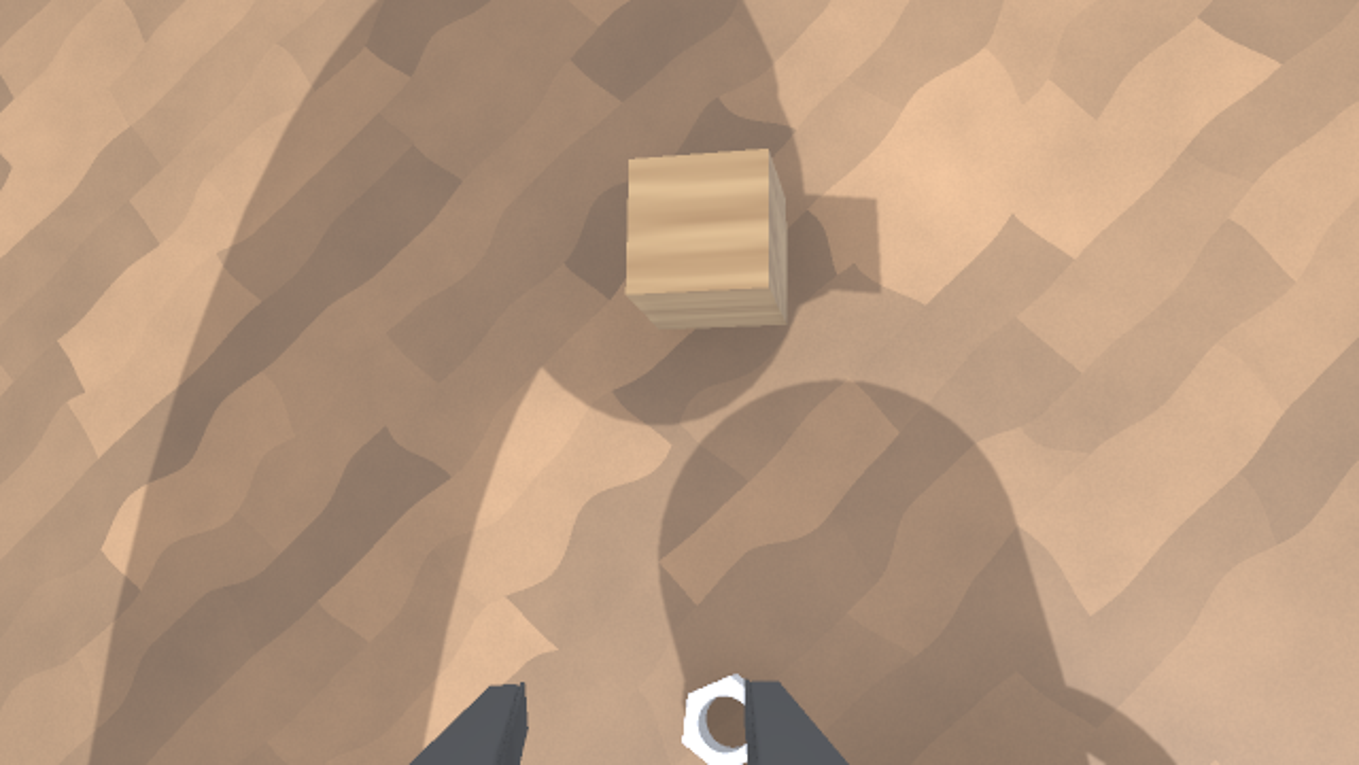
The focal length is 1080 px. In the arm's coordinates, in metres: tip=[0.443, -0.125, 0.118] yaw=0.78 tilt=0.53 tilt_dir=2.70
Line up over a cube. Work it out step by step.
Cube: at (708, 241)
Where the gripper would land: (748, 665)
Gap right in the picture ≈ -0.002 m
Gap up in the picture ≈ 0.099 m
Picture right, in the arm's axes = (cos(yaw), sin(yaw)) = (cos(0.78), sin(0.78)) = (0.711, 0.703)
Picture up, in the arm's axes = (-sin(yaw), cos(yaw)) = (-0.703, 0.711)
Move = gap right * picture right + gap up * picture up = -0.002 * (0.711, 0.703) + 0.099 * (-0.703, 0.711) = (-0.071, 0.069) m
Target = tip + move = (0.443, -0.125) + (-0.071, 0.069) = (0.372, -0.056) m
Distance to move = sqrt((-0.071)^2 + 0.069^2) = 0.099 m
Already lined up (within 0.02 m)? 0.099 >= 0.02, so no
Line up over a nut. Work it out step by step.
Nut: at (697, 723)
Where the gripper would land: (748, 665)
Gap right in the picture ≈ -0.011 m
Gap up in the picture ≈ -0.013 m
Picture right, in the arm's axes = (cos(yaw), sin(yaw)) = (cos(0.78), sin(0.78)) = (0.711, 0.703)
Picture up, in the arm's axes = (-sin(yaw), cos(yaw)) = (-0.703, 0.711)
Move = gap right * picture right + gap up * picture up = -0.011 * (0.711, 0.703) + (-0.013) * (-0.703, 0.711) = (0.001, -0.017) m
Target = tip + move = (0.443, -0.125) + (0.001, -0.017) = (0.444, -0.142) m
Distance to move = sqrt(0.001^2 + (-0.017)^2) = 0.017 m
Already lined up (within 0.02 m)? 0.017 < 0.02, so yes
